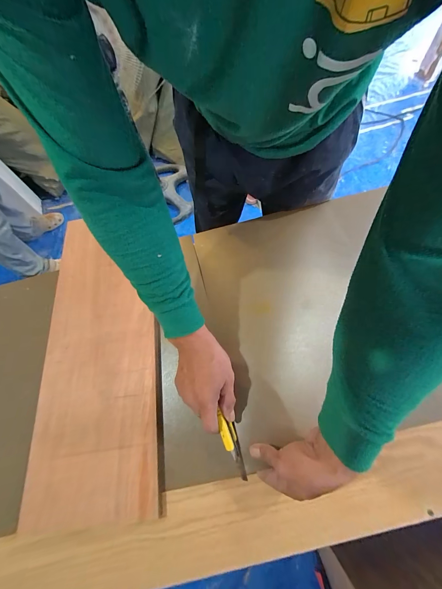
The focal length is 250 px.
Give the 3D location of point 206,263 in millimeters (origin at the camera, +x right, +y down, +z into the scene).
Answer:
(-36, -77, 624)

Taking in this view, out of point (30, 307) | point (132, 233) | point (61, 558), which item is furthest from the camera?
point (30, 307)

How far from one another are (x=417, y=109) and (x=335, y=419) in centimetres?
221.4

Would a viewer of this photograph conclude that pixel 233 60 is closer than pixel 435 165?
No

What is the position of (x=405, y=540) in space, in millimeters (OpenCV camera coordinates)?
(337, 451, 455)

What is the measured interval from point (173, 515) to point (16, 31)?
0.606m

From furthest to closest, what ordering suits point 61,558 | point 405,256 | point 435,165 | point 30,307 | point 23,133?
point 23,133, point 30,307, point 61,558, point 405,256, point 435,165

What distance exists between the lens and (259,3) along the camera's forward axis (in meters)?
0.176

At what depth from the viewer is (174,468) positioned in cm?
43.0

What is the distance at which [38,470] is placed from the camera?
1.405 ft

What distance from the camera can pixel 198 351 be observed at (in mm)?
369

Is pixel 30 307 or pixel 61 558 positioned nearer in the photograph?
pixel 61 558

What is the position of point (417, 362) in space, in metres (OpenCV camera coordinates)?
(0.169, 0.058, 0.214)

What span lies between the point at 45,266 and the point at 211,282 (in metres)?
1.206

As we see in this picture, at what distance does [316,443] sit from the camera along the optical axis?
1.049 feet

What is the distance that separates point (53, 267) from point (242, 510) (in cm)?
144.2

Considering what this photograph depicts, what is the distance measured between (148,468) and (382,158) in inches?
75.45

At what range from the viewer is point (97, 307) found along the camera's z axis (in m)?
0.555

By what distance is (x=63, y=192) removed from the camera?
1660mm

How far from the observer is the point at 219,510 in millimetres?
405

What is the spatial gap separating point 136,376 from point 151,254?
10.77 inches

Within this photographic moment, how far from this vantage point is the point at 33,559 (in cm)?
39.1

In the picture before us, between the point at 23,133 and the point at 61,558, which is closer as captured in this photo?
the point at 61,558
